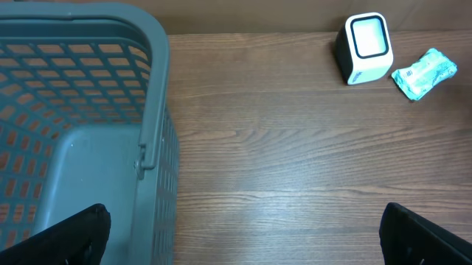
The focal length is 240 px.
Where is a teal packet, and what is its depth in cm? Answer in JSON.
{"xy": [417, 78], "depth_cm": 51.7}
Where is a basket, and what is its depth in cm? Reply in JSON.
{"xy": [89, 142], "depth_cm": 47.9}
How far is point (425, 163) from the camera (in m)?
0.474
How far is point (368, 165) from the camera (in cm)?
47.3
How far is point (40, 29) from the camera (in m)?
0.239
